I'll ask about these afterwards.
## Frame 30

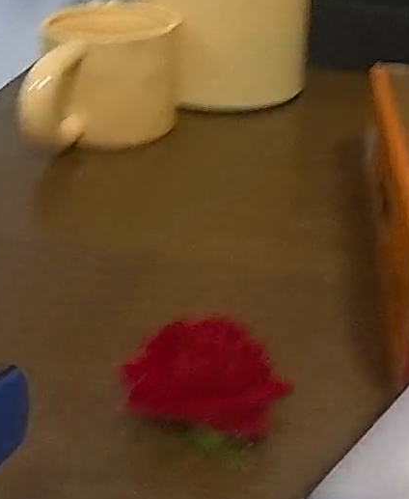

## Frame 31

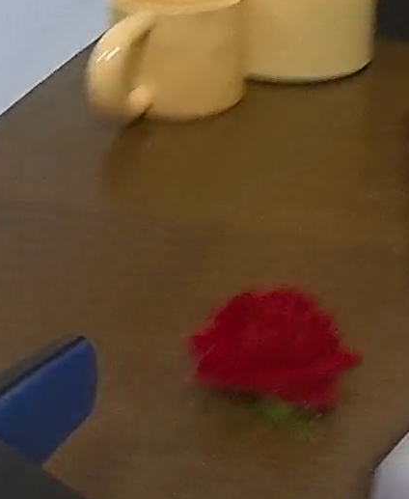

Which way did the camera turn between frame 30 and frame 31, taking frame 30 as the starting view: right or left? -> left
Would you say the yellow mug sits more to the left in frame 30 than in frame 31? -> yes
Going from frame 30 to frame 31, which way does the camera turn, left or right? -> left
